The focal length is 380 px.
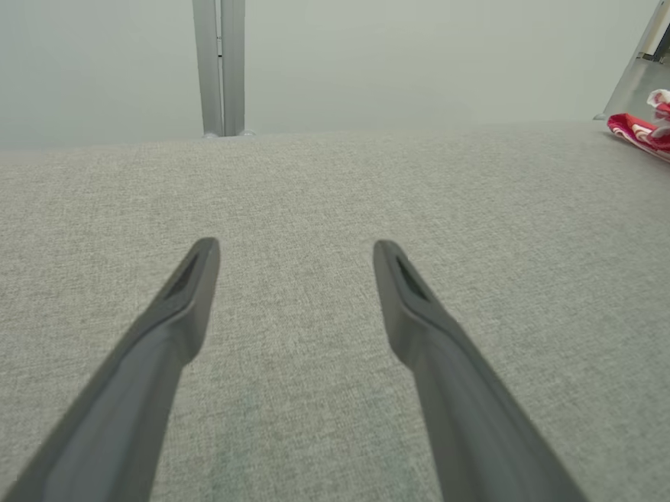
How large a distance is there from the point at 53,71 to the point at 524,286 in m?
0.65

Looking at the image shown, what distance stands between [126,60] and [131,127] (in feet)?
0.35

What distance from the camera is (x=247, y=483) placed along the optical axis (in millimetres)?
123

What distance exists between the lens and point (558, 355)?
0.18m

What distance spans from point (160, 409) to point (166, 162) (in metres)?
0.26

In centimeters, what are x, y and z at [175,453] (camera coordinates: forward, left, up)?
(12.4, 5.4, -7.0)

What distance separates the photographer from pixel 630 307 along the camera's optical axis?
0.21 m

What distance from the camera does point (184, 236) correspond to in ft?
0.68

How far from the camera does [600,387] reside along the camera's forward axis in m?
0.17

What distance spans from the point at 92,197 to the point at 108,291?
3.69 inches

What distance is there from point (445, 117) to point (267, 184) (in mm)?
680

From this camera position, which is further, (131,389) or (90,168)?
(90,168)

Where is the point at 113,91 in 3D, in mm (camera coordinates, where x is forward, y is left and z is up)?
(535, 349, 255)

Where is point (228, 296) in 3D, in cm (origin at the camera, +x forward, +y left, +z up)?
(17.8, 5.1, -2.2)

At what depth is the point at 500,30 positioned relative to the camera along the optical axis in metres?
0.75

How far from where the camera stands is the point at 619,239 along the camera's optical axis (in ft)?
0.87

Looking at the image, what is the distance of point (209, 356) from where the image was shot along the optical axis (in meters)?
0.15

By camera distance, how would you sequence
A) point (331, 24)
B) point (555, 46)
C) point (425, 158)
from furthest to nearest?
point (555, 46), point (331, 24), point (425, 158)

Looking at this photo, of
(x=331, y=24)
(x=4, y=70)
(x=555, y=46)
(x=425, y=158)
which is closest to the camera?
(x=425, y=158)

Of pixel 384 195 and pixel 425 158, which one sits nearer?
pixel 384 195

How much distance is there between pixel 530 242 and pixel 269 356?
18.0cm

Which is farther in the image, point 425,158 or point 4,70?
point 4,70

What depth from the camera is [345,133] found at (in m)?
0.38
